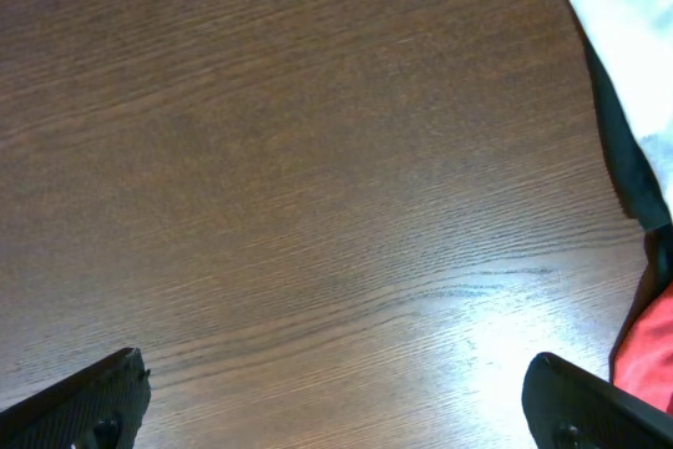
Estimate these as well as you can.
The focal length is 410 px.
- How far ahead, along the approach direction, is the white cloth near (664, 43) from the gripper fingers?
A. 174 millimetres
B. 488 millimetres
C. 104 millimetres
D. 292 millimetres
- A
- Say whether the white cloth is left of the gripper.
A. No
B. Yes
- A
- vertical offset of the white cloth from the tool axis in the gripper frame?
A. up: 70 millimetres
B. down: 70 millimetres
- A
